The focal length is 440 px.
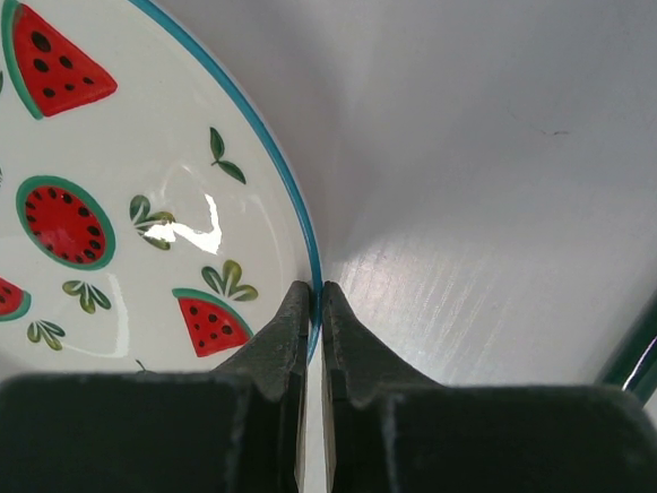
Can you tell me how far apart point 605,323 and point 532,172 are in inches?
2.48

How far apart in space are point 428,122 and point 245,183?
0.058 metres

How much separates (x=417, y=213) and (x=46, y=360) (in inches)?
7.65

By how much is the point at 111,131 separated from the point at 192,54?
0.129 ft

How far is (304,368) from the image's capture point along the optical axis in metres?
0.080

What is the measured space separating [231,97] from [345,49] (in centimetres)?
3.5

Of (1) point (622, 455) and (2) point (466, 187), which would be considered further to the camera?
(2) point (466, 187)

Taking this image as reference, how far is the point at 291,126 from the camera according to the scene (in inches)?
5.16

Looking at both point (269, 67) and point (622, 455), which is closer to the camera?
point (622, 455)

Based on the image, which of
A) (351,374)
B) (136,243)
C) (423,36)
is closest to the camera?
(351,374)

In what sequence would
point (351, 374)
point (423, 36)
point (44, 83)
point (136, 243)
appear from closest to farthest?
point (351, 374)
point (423, 36)
point (44, 83)
point (136, 243)

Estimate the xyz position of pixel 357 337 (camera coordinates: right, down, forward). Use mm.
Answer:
(6, 20, 96)

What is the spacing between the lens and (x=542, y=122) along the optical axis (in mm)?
120

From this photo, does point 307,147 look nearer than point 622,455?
No

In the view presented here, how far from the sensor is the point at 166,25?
119 millimetres

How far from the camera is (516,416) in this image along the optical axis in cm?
3.3

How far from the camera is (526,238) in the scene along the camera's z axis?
139mm

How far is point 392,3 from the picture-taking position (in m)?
0.109

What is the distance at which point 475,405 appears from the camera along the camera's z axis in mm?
33

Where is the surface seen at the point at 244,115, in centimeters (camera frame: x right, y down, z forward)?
(-2.4, -3.8, 12.8)

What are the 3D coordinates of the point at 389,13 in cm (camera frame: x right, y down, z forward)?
(1.5, -5.9, 11.0)

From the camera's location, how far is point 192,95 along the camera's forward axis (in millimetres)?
127
